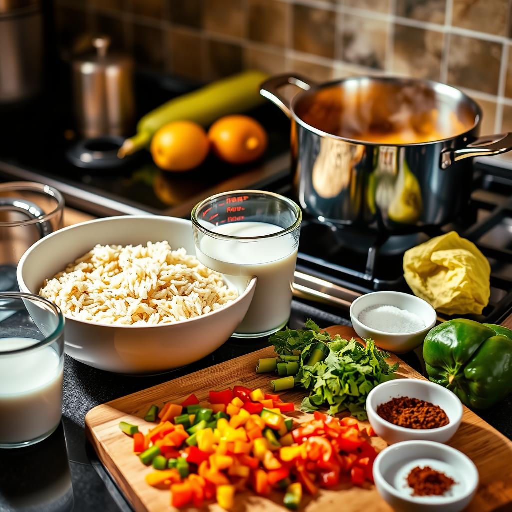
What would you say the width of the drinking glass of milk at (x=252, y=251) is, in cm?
9.4 cm

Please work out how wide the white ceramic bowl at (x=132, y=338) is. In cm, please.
18.9 cm

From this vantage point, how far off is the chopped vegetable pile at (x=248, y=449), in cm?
93.6 cm

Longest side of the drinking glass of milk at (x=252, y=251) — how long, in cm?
13.7 cm

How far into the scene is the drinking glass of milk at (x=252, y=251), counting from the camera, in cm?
108.0 cm

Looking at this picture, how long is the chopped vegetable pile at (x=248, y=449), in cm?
19.7 cm

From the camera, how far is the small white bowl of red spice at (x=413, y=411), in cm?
97.0 cm

